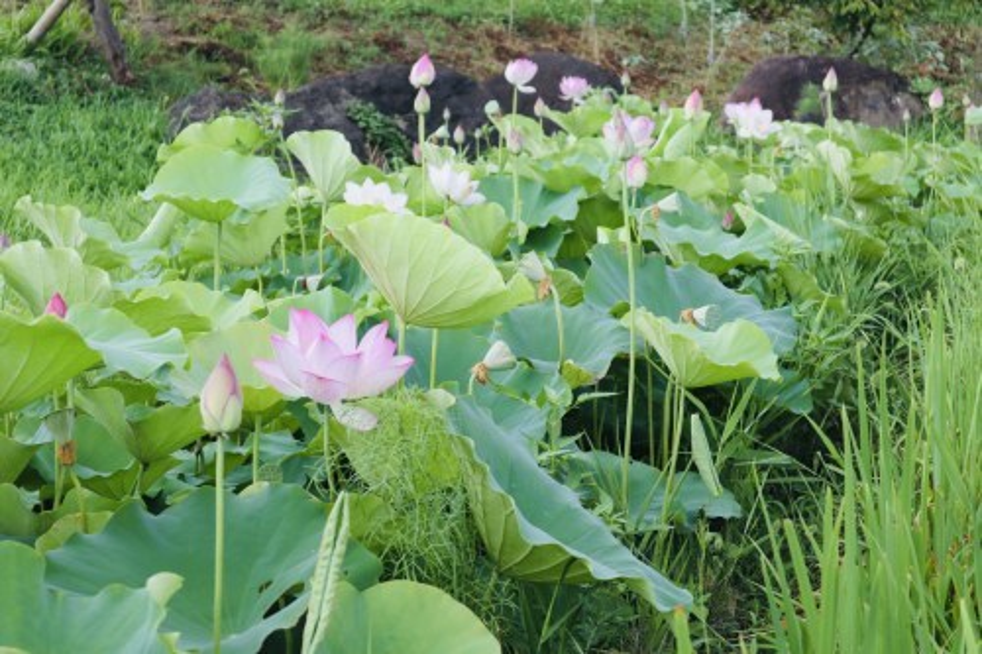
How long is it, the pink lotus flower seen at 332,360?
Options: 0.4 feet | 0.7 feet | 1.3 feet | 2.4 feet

0.7 feet

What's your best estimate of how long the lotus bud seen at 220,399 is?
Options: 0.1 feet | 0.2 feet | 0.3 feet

0.3 feet

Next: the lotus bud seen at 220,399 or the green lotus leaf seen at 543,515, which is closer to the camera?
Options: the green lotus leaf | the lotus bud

the lotus bud

